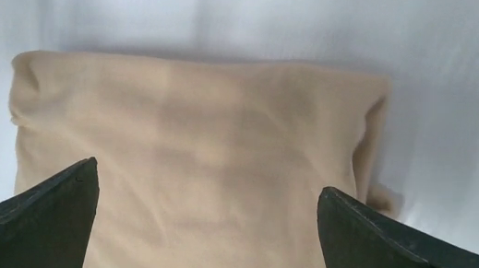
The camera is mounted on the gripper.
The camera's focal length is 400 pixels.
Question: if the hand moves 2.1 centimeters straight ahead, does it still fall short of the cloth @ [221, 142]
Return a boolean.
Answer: True

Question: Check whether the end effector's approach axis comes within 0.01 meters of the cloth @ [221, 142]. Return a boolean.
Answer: False

